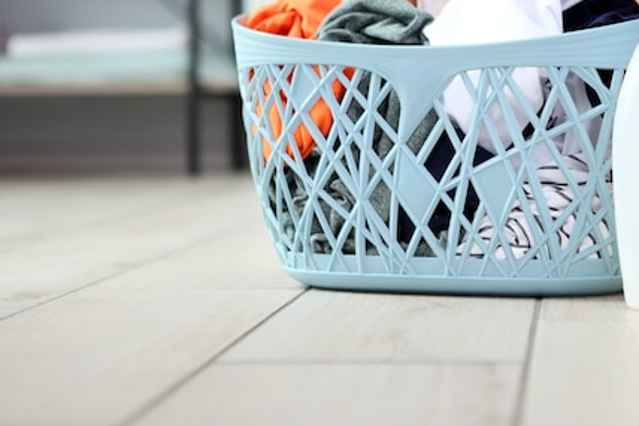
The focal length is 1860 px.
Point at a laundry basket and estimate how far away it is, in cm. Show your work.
Location: (436, 165)
Edge pixels: (248, 147), (609, 174)
Apparent span = sqrt((609 - 248)^2 + (174 - 147)^2) = 362 px
Real span: about 30.8 cm
Distance from the camera = focal length * real span / apparent span = 1860 * 30.8 / 362 = 158.3 cm
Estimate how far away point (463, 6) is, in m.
1.631
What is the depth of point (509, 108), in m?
1.541
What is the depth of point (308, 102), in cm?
159.7
